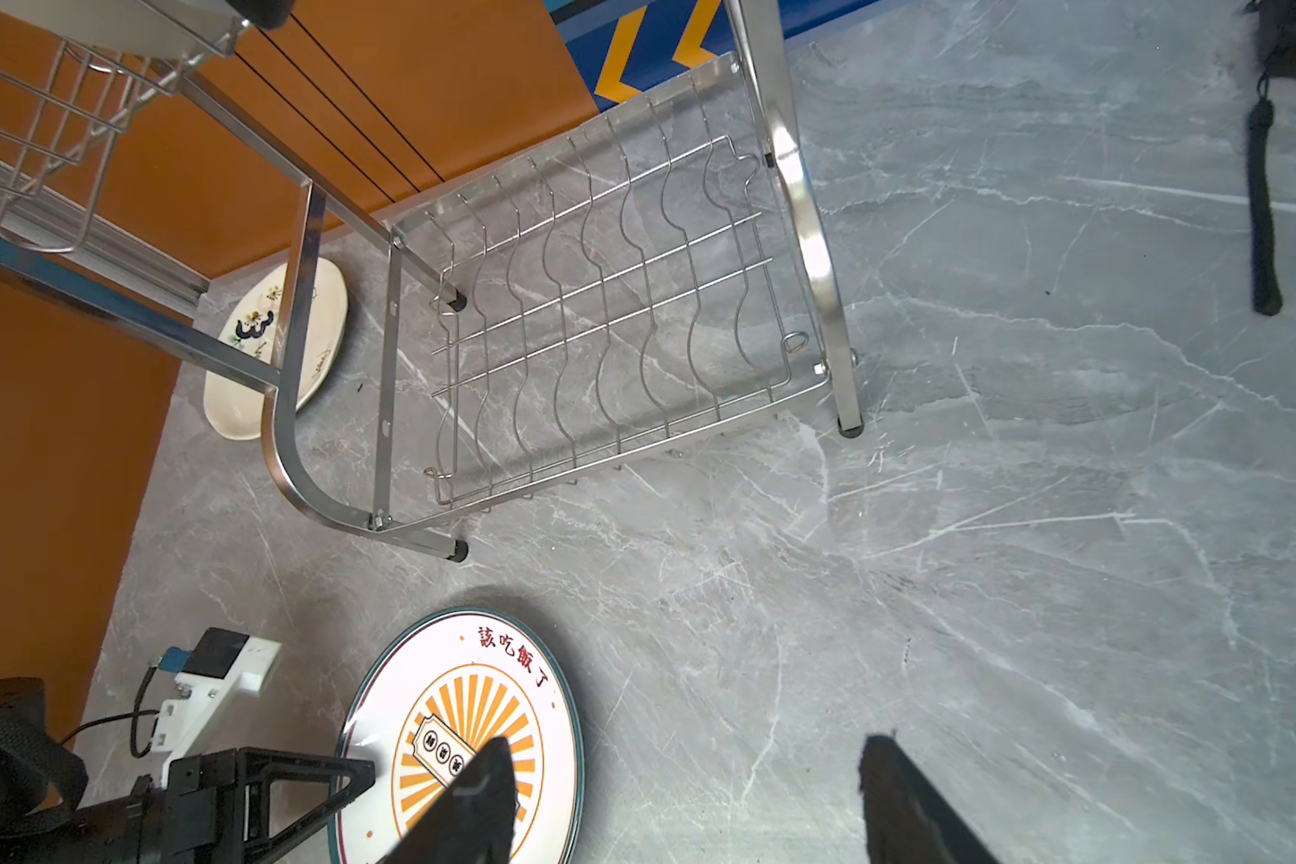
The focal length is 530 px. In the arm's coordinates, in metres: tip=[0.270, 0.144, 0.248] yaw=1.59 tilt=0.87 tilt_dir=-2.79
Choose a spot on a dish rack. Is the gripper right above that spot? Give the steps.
Dish rack: pixel (638, 318)
Going straight down, the gripper lands at: (832, 694)
Error right in the picture ~ -0.127 m
Error up in the picture ~ 0.261 m
Picture right, in the arm's axes = (cos(yaw), sin(yaw)) = (cos(1.59), sin(1.59)) = (-0.019, 1.000)
Picture up, in the arm's axes = (-sin(yaw), cos(yaw)) = (-1.000, -0.019)
Move = error right * picture right + error up * picture up = -0.127 * (-0.019, 1.000) + 0.261 * (-1.000, -0.019) = (-0.259, -0.132) m
Goal = tip + move = (0.270, 0.144) + (-0.259, -0.132) = (0.011, 0.012) m
Length of the move = sqrt((-0.259)**2 + (-0.132)**2) = 0.291 m
Lined up (within 0.02 m)? 0.291 >= 0.02, so no
